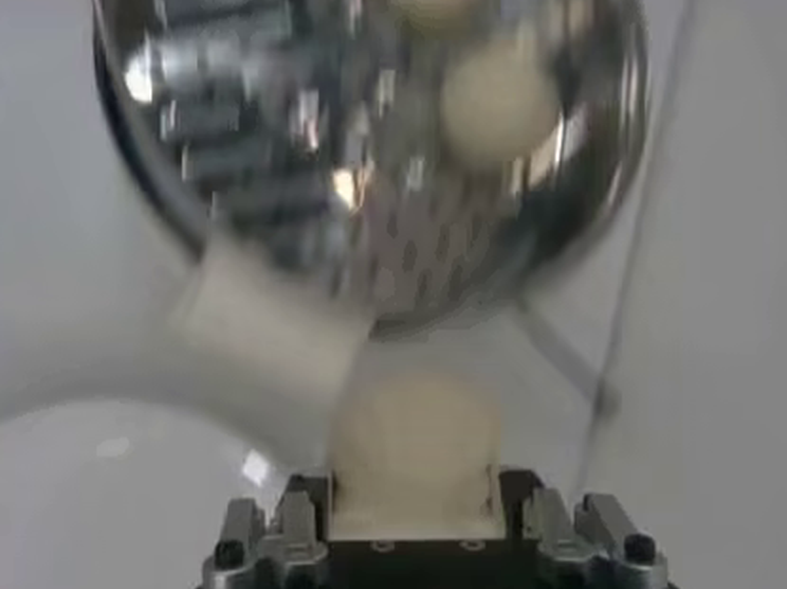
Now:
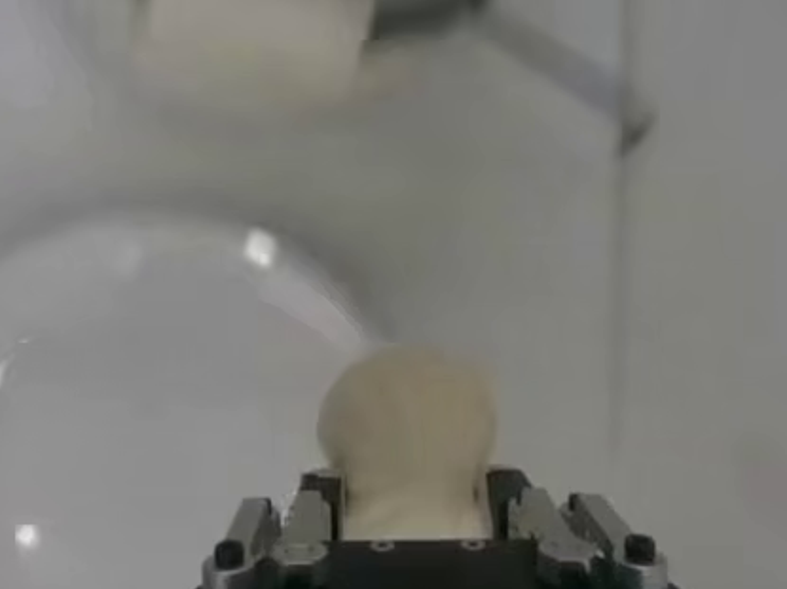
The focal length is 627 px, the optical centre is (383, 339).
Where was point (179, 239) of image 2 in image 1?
[174, 427]
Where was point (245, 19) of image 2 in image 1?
[257, 340]
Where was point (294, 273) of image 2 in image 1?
[267, 474]
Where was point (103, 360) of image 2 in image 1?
[76, 518]
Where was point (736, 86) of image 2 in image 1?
[706, 376]
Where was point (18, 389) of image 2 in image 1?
out of view
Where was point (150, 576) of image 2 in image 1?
out of view
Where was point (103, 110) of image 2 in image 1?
[144, 303]
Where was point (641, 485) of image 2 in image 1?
out of view
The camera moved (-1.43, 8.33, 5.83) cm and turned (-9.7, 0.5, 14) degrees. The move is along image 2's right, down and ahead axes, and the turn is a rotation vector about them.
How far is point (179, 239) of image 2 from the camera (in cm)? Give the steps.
Same point in image 1: (174, 427)
Lens distortion: small
Without the rotation = (174, 427) rotated by (9.7, -0.5, -14) degrees = (186, 369)
Shift in y = 369 - 239 = 130 px
Pixels from centre = 369 - 339 = 30 px
Depth = (focal length * move down - pixels from centre * move ahead) / shift = (627 * 8.33 - 30 * 5.83) / 130 = (5222.91 - 174.9) / 130 = 5048.01 / 130 = 38.8 cm
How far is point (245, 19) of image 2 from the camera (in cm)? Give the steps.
Same point in image 1: (257, 340)
Lens distortion: small
Without the rotation = (257, 340) rotated by (9.7, -0.5, -14) degrees = (241, 266)
Shift in y = 266 - 19 = 247 px
Pixels from centre = 266 - 339 = -73 px
Depth = (focal length * move down - pixels from centre * move ahead) / shift = (627 * 8.33 - (-73) * 5.83) / 247 = (5222.91 - (-425.59)) / 247 = 5648.5 / 247 = 22.9 cm
